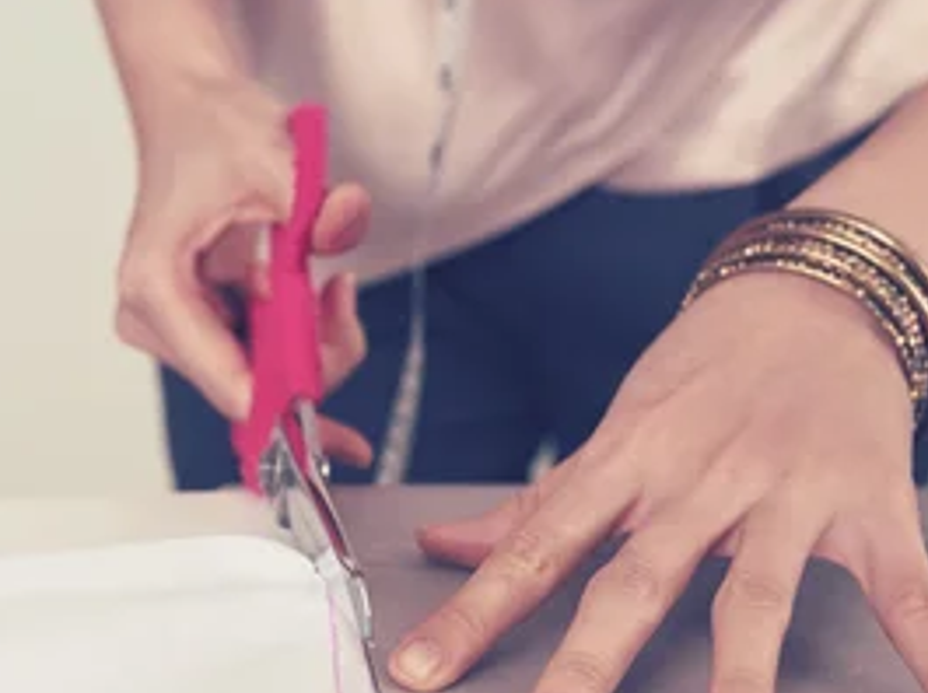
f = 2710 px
nearest to cam (the blue jeans|the stacked bangle bracelet located at (859, 281)): The stacked bangle bracelet
lens-to-scissors distance: 88 cm
nearest pick (point (229, 169), point (737, 649)): Point (737, 649)
